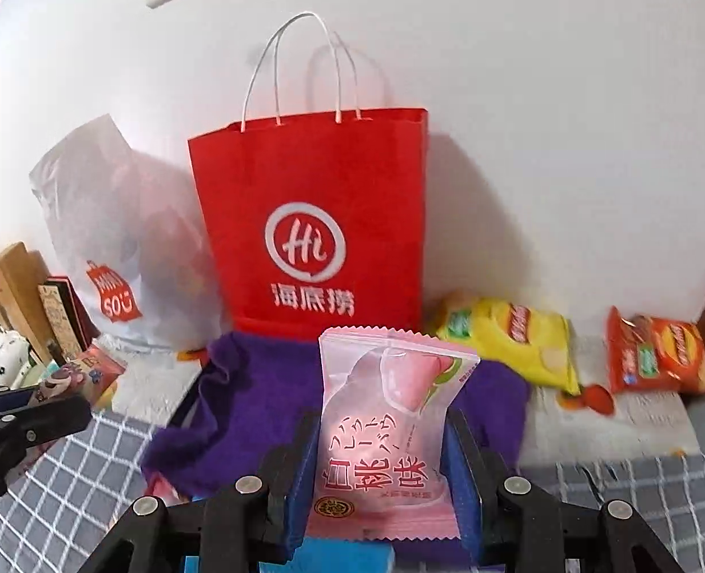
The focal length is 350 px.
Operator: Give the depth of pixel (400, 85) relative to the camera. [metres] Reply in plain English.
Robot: Seen from the camera, pixel (400, 85) lies at a depth of 0.335 metres.
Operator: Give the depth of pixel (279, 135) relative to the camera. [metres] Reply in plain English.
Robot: Seen from the camera, pixel (279, 135) lies at a depth of 0.281 metres.
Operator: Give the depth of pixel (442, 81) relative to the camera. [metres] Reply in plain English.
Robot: Seen from the camera, pixel (442, 81) lies at a depth of 0.322 metres.
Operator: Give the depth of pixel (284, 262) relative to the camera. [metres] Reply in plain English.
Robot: Seen from the camera, pixel (284, 262) lies at a depth of 0.357 metres.
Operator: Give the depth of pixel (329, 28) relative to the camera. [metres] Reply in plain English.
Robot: Seen from the camera, pixel (329, 28) lies at a depth of 0.312 metres.
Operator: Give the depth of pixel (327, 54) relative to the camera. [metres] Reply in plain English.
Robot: Seen from the camera, pixel (327, 54) lies at a depth of 0.329 metres.
